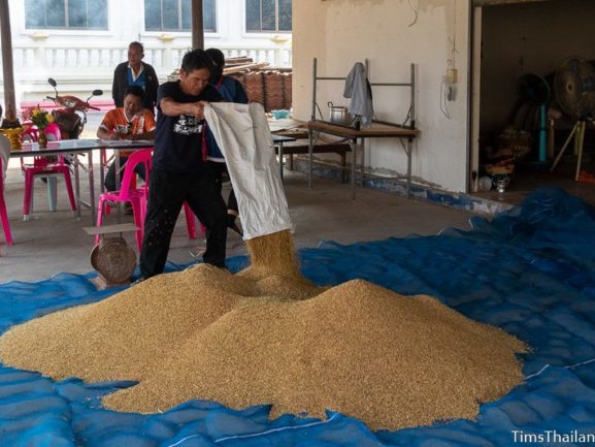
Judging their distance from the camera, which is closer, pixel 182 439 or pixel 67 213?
pixel 182 439

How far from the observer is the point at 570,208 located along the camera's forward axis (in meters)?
6.96

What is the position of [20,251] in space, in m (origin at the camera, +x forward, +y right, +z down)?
(6.47, -1.99, 0.20)

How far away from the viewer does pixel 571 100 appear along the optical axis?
29.7ft

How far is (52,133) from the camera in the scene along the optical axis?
8.40m

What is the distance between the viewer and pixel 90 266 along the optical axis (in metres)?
6.02

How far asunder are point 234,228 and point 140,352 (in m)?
2.97

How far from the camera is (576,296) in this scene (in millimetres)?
4967

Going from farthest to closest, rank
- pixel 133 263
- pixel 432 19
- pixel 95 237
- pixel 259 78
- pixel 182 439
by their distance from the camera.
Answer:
pixel 259 78 > pixel 432 19 > pixel 95 237 > pixel 133 263 > pixel 182 439

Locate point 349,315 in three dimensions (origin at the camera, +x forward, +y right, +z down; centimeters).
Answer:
(372, 21, 38)

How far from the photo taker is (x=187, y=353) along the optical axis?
372 centimetres

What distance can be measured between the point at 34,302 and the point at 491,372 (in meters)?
2.65

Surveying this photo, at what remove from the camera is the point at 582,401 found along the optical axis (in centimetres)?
350

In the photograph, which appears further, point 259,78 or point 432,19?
point 259,78

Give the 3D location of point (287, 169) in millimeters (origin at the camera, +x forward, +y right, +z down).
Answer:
(11058, -127, -659)

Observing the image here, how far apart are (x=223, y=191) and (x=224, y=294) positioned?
4882 mm

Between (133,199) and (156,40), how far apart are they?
12625 mm

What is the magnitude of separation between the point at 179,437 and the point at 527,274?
2953mm

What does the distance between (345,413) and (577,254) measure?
2994mm

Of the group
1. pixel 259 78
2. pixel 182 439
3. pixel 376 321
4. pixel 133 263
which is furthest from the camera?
pixel 259 78

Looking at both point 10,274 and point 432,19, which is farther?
point 432,19

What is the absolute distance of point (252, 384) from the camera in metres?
3.52

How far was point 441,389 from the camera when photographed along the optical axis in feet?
11.3
